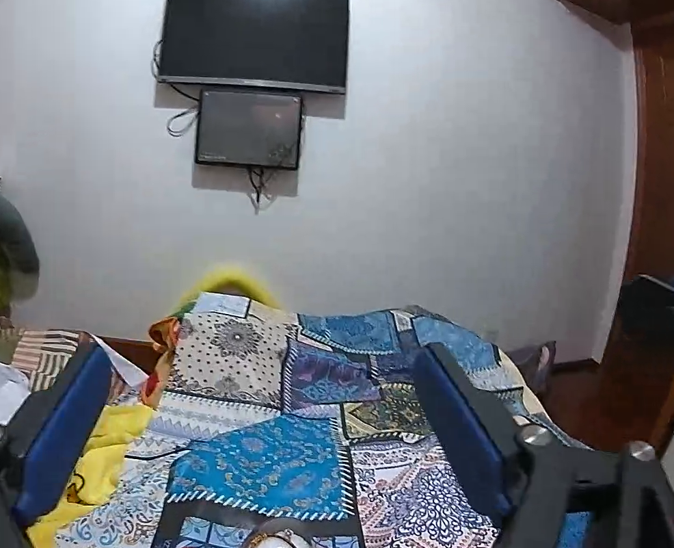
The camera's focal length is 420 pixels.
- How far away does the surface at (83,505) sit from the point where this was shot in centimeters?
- Depth: 43.7 cm.
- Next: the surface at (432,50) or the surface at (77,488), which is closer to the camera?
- Closer: the surface at (77,488)
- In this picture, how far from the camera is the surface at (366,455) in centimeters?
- The surface at (366,455) sits about 54.9 cm away.
